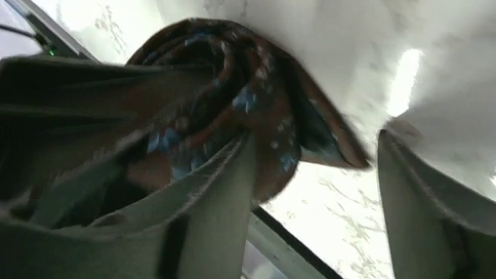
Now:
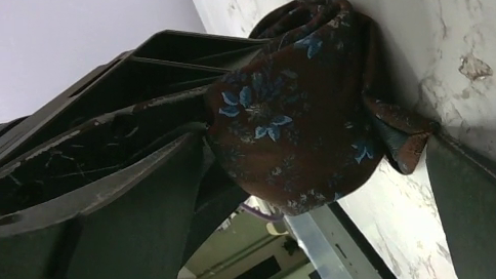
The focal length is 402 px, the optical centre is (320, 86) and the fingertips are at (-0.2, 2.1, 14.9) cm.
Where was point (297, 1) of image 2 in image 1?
[188, 22]
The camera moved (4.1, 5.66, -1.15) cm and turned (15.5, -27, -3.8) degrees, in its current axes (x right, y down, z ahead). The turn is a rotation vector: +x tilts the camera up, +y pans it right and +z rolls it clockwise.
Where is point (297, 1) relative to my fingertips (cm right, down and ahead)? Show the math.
Match in image 1: (188, 22)
Lens distortion: small
Without the rotation = (188, 22) rotated by (-15.5, 27, 3.8) degrees = (384, 132)
Disparity in y = 132 − 1 = 131 px
Pixels from centre = 132 − 86 = 46 px
Depth = (focal length × move down − pixels from centre × move ahead) / disparity = (402 × 5.66 − 46 × (-1.15)) / 131 = (2275.32 − (-52.9)) / 131 = 2328.22 / 131 = 17.8 cm
Right of the camera = (x − centre x) × depth / focal length = (297 − 320) × 17.8 / 402 = -1.0 cm
Down from the camera = (y − centre y) × depth / focal length = (1 − 86) × 17.8 / 402 = -3.8 cm
From the fingertips = (right, down, depth) − fingertips = (-1.0, -3.8, 17.8) − (-0.2, 2.1, 14.9) = (-0.8, -5.9, 2.9) cm
If I closed now, would that point be between the fingertips? no
